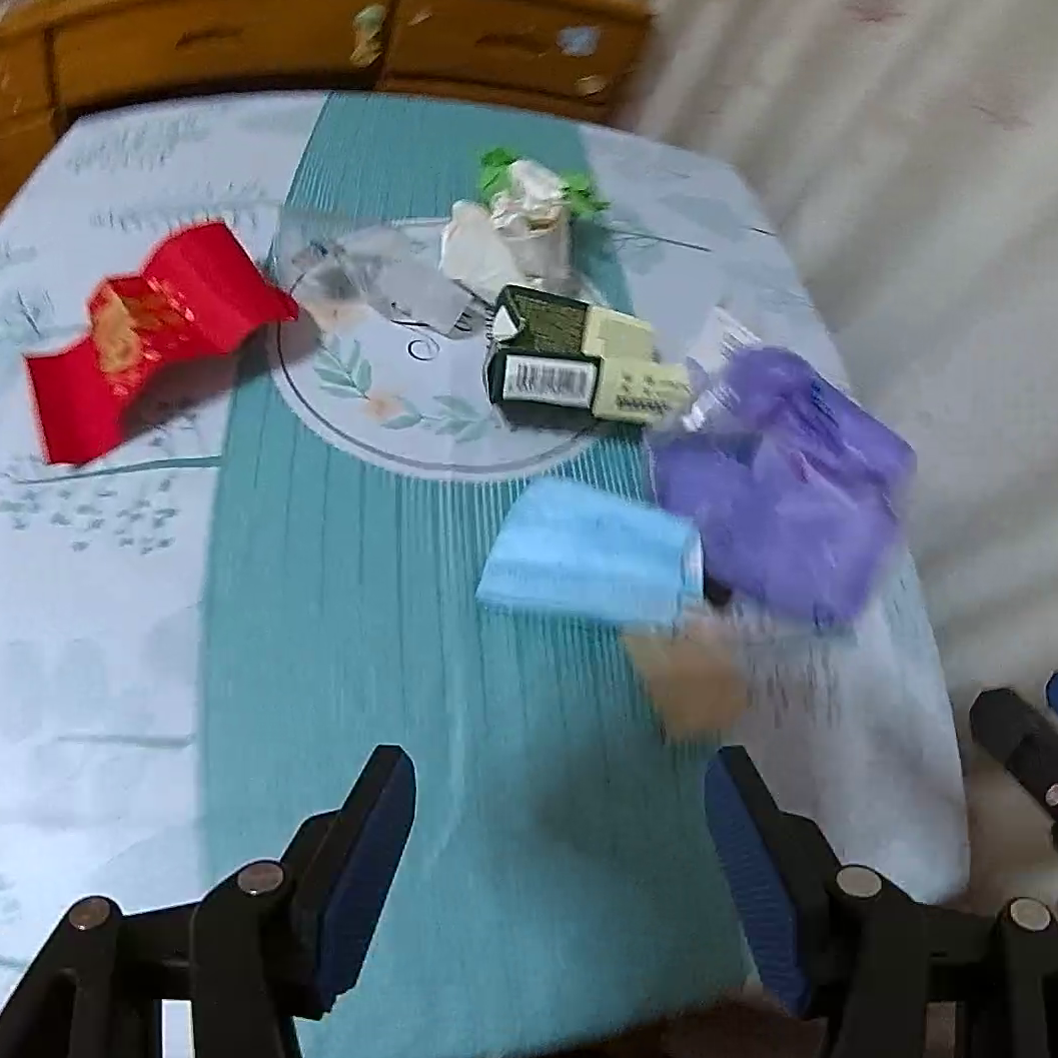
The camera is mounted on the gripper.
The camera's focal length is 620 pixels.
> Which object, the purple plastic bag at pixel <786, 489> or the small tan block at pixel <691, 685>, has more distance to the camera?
The purple plastic bag.
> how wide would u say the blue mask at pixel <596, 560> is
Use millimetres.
57 millimetres.
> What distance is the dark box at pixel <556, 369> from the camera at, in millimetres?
264 millimetres.
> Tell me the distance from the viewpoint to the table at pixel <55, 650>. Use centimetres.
20.2 centimetres.
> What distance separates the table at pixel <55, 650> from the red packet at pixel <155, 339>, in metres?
0.147 metres.
